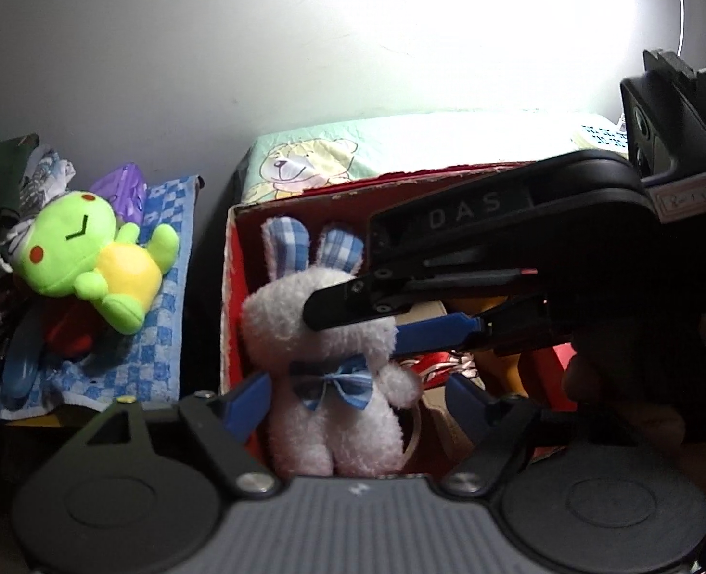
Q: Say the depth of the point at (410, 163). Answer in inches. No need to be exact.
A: 19 in
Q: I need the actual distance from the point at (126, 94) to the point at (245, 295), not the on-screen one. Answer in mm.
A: 542 mm
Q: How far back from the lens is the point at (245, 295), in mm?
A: 211 mm
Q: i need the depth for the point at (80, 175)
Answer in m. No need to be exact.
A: 0.55 m
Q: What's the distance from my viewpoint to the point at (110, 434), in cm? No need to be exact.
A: 7 cm
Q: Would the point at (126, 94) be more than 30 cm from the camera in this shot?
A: Yes
